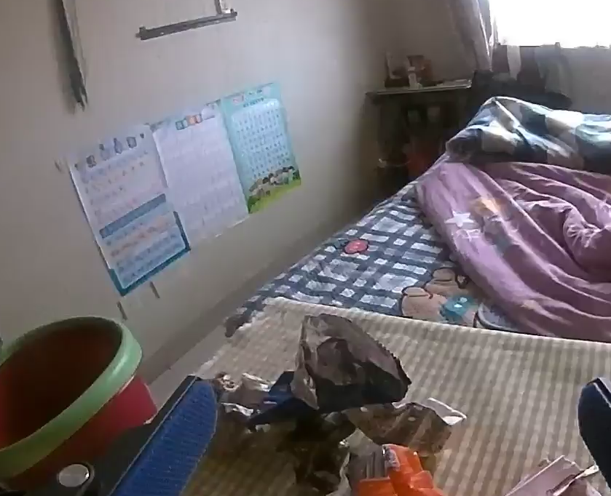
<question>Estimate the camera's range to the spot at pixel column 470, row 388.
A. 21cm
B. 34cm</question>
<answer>B</answer>
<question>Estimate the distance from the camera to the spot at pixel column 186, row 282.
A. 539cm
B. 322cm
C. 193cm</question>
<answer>C</answer>
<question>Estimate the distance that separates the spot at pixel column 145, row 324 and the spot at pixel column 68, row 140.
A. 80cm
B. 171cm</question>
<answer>A</answer>
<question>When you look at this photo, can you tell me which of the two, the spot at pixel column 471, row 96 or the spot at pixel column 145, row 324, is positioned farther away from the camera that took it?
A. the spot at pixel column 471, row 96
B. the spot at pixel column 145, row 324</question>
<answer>A</answer>
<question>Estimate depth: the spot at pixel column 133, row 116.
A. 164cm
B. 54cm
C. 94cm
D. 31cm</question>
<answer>A</answer>
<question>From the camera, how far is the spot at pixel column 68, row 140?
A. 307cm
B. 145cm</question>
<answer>B</answer>
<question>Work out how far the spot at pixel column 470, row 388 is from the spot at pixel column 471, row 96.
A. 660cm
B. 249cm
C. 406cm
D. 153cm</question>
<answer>B</answer>
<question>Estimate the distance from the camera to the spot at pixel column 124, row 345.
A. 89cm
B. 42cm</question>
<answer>B</answer>
